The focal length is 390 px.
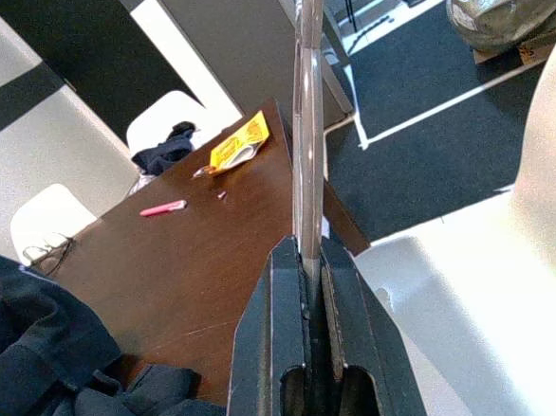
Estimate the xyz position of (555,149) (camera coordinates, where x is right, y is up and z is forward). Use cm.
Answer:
(29.1, 6.2, 40.2)

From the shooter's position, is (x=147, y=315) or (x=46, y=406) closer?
(x=46, y=406)

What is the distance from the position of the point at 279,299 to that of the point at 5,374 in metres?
0.335

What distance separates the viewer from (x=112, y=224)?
774mm

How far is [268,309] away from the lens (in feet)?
0.248

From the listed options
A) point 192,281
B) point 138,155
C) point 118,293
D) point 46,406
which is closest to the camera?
point 46,406

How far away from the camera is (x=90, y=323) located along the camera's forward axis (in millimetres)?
378

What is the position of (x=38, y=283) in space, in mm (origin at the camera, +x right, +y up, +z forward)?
(-231, -73, 367)

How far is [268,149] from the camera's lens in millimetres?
576

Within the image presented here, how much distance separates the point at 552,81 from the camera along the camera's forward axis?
390mm

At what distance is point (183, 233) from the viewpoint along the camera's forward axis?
54.2 cm

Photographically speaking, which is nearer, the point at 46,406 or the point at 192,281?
the point at 46,406

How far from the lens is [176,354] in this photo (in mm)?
354

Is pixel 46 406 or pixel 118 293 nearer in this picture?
pixel 46 406

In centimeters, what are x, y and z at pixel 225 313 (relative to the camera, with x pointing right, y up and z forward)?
(-4.9, -9.7, 35.6)

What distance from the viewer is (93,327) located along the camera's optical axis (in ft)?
1.242

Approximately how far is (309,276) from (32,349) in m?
0.329

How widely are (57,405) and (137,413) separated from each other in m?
0.073

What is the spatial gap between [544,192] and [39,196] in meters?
1.112

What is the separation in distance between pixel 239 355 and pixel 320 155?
0.051 metres

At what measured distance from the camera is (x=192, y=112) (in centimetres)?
119.7

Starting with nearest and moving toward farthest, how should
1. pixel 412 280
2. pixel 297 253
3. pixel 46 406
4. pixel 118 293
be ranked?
pixel 297 253 < pixel 46 406 < pixel 118 293 < pixel 412 280

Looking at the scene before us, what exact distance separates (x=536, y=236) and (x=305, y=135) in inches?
20.60
